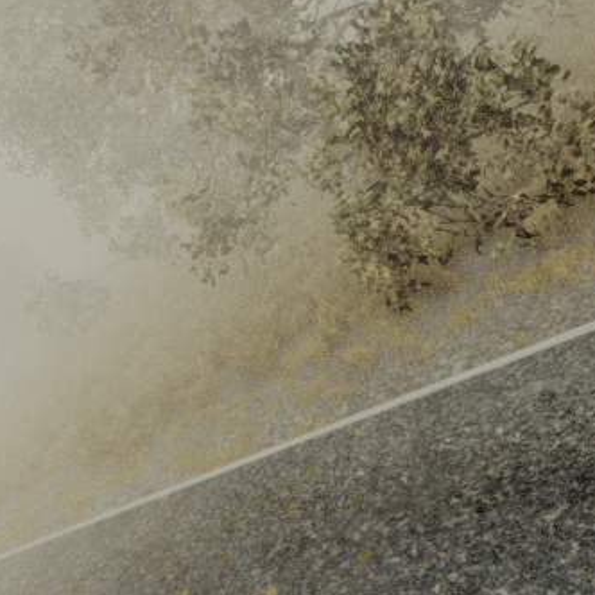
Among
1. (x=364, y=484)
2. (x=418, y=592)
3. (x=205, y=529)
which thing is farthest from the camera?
(x=205, y=529)

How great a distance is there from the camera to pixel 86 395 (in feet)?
48.2

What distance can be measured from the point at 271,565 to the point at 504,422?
8.14 ft

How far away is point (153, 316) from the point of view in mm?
17521

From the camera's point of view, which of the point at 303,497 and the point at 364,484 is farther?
the point at 303,497

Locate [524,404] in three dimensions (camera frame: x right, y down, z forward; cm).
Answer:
(197, 96, 515)

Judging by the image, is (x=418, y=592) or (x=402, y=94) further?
(x=402, y=94)

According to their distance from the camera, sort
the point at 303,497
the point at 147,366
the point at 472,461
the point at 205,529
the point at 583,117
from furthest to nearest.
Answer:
the point at 147,366 → the point at 583,117 → the point at 205,529 → the point at 303,497 → the point at 472,461

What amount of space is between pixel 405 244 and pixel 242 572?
4625 millimetres

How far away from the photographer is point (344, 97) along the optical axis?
6.50m

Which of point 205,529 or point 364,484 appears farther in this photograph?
point 205,529

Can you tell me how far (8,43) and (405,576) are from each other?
1258cm

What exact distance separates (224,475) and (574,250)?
4.99 metres

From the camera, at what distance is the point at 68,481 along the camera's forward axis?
1077 cm

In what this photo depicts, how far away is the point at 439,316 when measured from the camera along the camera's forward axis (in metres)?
7.68

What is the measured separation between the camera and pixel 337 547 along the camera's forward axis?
488cm

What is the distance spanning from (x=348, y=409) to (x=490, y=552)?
3140mm

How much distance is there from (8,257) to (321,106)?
33080 mm

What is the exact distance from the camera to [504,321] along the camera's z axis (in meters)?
6.75

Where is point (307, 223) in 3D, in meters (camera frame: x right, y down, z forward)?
(0.19, -1.78, 14.61)

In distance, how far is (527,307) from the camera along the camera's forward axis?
265 inches

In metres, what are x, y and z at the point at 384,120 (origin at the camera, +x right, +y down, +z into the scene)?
(0.90, -1.85, 6.47)

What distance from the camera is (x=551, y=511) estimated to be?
4040 mm
